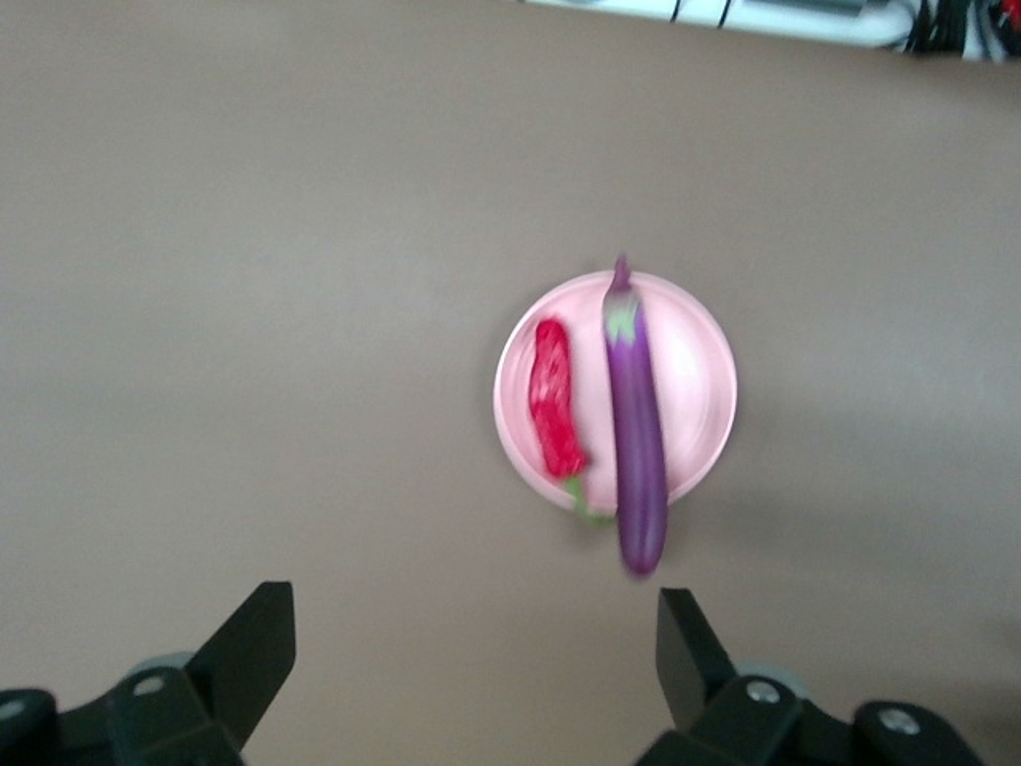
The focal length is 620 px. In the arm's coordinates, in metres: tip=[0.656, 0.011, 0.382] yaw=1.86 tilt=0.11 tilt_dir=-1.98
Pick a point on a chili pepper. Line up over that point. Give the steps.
Chili pepper: at (565, 458)
Spot straight below the gripper: (539, 453)
Offset right in the picture ~ 0.022 m
Offset up in the picture ~ -0.002 m
Picture right, in the arm's axes = (cos(yaw), sin(yaw)) = (cos(1.86), sin(1.86)) = (-0.285, 0.958)
Picture up, in the arm's axes = (-sin(yaw), cos(yaw)) = (-0.958, -0.285)
Move = offset right * picture right + offset up * picture up = 0.022 * (-0.285, 0.958) + (-0.002) * (-0.958, -0.285) = (-0.004, 0.022) m
Target = tip + move = (0.656, 0.011) + (-0.004, 0.022) = (0.652, 0.033) m
Length of the move = sqrt((-0.004)**2 + 0.022**2) = 0.022 m
Lined up to begin with (within 0.02 m)? 0.022 >= 0.02, so no
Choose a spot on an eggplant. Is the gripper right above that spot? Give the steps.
Eggplant: at (643, 495)
Spot straight below the gripper: (539, 453)
Offset right in the picture ~ 0.083 m
Offset up in the picture ~ -0.028 m
Picture right, in the arm's axes = (cos(yaw), sin(yaw)) = (cos(1.86), sin(1.86)) = (-0.285, 0.958)
Picture up, in the arm's axes = (-sin(yaw), cos(yaw)) = (-0.958, -0.285)
Move = offset right * picture right + offset up * picture up = 0.083 * (-0.285, 0.958) + (-0.028) * (-0.958, -0.285) = (0.003, 0.087) m
Target = tip + move = (0.656, 0.011) + (0.003, 0.087) = (0.659, 0.098) m
Length of the move = sqrt(0.003**2 + 0.087**2) = 0.087 m
Lined up (within 0.02 m)? 0.087 >= 0.02, so no
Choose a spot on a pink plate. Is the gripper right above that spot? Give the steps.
Pink plate: at (693, 359)
Spot straight below the gripper: (539, 453)
Offset right in the picture ~ 0.132 m
Offset up in the picture ~ 0.078 m
Picture right, in the arm's axes = (cos(yaw), sin(yaw)) = (cos(1.86), sin(1.86)) = (-0.285, 0.958)
Picture up, in the arm's axes = (-sin(yaw), cos(yaw)) = (-0.958, -0.285)
Move = offset right * picture right + offset up * picture up = 0.132 * (-0.285, 0.958) + 0.078 * (-0.958, -0.285) = (-0.112, 0.104) m
Target = tip + move = (0.656, 0.011) + (-0.112, 0.104) = (0.544, 0.115) m
Length of the move = sqrt((-0.112)**2 + 0.104**2) = 0.153 m
Lined up (within 0.02 m)? 0.153 >= 0.02, so no
